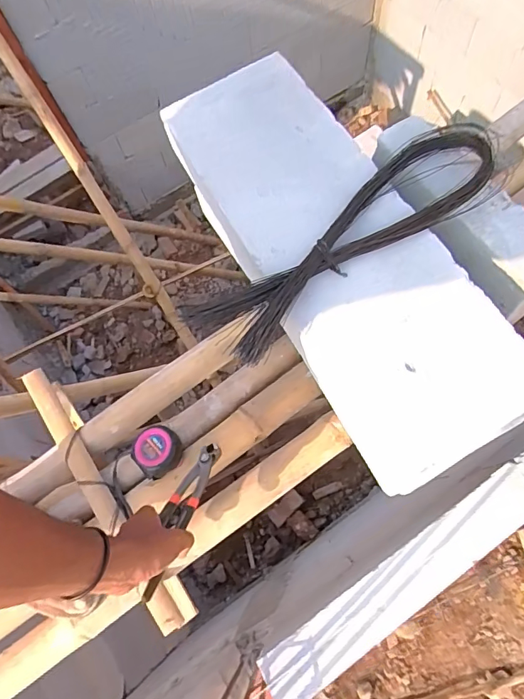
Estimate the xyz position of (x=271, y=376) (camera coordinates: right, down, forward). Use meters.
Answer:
(0.017, 0.045, 0.789)

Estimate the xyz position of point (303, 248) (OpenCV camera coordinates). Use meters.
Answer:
(0.050, -0.120, 0.551)

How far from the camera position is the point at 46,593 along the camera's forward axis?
40.9cm

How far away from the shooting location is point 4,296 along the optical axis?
2464 millimetres

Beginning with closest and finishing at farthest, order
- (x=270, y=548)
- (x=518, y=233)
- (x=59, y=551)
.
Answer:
(x=59, y=551) < (x=518, y=233) < (x=270, y=548)

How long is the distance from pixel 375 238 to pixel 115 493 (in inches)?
21.11

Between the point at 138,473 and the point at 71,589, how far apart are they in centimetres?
30.5

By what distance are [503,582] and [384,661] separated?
0.71m

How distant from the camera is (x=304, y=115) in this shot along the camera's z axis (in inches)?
25.38

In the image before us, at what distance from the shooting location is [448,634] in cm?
230.7

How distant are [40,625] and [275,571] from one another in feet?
6.64

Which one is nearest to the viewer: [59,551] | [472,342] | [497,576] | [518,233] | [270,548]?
[59,551]

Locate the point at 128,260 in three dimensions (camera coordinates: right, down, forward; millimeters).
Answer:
(-603, -404, 2098)

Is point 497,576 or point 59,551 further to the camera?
point 497,576

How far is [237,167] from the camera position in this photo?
63.6cm

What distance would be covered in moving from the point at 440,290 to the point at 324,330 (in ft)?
0.47

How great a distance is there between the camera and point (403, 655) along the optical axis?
2.33m

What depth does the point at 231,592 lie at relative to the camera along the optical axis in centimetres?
261.5

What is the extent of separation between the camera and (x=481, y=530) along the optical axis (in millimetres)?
685

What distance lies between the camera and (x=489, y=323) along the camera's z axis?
513 millimetres

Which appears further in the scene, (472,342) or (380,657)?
(380,657)

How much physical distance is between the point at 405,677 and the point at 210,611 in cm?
104.0
